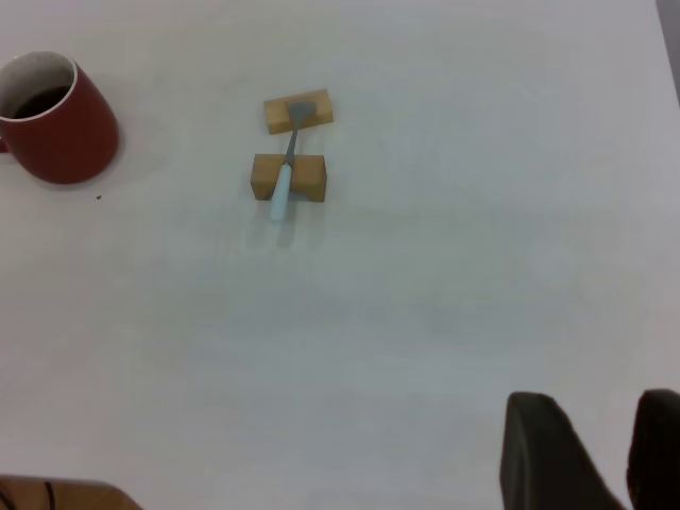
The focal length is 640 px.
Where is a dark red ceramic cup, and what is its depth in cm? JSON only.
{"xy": [65, 143], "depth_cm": 55.1}
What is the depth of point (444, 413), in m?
0.47
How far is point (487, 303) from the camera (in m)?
0.51
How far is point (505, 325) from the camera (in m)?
0.50
